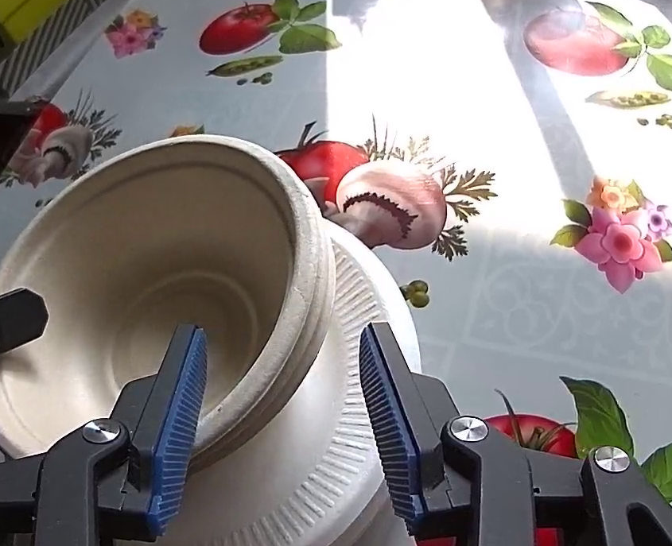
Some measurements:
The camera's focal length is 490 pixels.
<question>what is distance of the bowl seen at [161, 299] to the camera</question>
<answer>19.1 cm.</answer>
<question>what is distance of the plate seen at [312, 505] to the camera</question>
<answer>14.0 cm.</answer>
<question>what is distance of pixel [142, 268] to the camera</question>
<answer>19.1 cm.</answer>
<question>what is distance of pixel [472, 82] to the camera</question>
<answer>25.1 cm.</answer>
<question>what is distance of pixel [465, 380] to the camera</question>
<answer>17.9 cm.</answer>
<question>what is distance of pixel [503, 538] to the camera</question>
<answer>6.0 cm.</answer>
